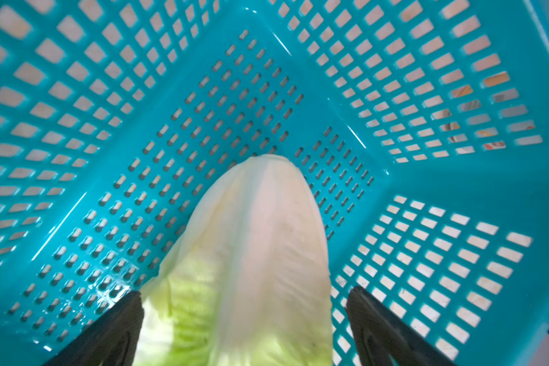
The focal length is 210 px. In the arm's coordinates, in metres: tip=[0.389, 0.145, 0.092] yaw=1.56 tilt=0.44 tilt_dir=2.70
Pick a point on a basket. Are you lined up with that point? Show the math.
Basket: at (112, 101)
Going straight down, the gripper lands at: (223, 238)
Gap right in the image ≈ -0.064 m
Gap up in the image ≈ 0.089 m
Image right, in the arm's axes = (cos(yaw), sin(yaw)) = (cos(1.56), sin(1.56)) = (0.011, 1.000)
Image up, in the arm's axes = (-sin(yaw), cos(yaw)) = (-1.000, 0.011)
Move = gap right · image right + gap up · image up = -0.064 · (0.011, 1.000) + 0.089 · (-1.000, 0.011) = (-0.090, -0.063) m
New position = tip + move = (0.389, 0.145) + (-0.090, -0.063) = (0.299, 0.082) m
Length of the move = √((-0.090)² + (-0.063)²) = 0.110 m
Lined up (within 0.02 m)? 0.110 ≥ 0.02, so no
